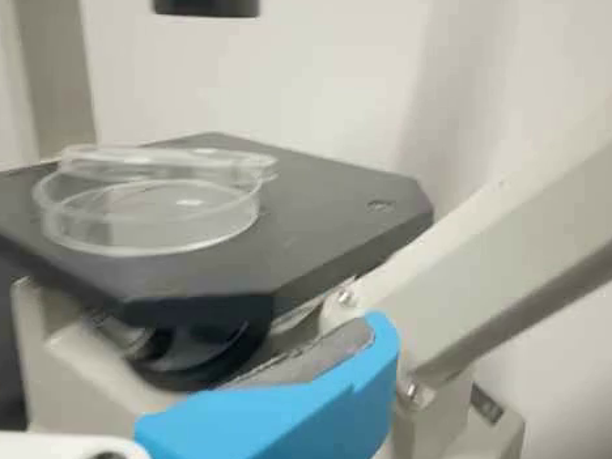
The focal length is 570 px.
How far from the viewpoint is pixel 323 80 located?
47.1cm

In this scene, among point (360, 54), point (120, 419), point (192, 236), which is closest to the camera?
point (192, 236)

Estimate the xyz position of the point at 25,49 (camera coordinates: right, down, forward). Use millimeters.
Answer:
(-151, -97, 318)

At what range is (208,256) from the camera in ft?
0.68

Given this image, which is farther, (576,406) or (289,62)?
(289,62)

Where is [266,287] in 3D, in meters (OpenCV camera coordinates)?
(-0.013, 0.019, 0.185)

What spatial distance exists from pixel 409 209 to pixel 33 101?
0.22 metres

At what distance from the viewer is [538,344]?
39.1 centimetres

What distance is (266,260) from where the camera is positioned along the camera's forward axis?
0.20 metres

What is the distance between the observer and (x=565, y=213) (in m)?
0.15

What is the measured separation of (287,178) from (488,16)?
0.19 meters

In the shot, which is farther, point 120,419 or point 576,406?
point 576,406

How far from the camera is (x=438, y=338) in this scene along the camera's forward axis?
0.18 metres

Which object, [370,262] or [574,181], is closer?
[574,181]

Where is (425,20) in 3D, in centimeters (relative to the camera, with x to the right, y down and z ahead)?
(8.4, -14.6, 40.8)

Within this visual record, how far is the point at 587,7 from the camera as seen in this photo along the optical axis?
348 mm

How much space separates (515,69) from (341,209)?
0.20m

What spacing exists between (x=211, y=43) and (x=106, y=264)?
419mm

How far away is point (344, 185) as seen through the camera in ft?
0.95

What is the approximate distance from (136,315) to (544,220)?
0.401ft

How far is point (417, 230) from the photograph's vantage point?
0.823 feet

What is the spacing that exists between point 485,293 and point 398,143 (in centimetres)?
29.3

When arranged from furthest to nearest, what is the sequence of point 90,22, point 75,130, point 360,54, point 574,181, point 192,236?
point 90,22
point 360,54
point 75,130
point 192,236
point 574,181
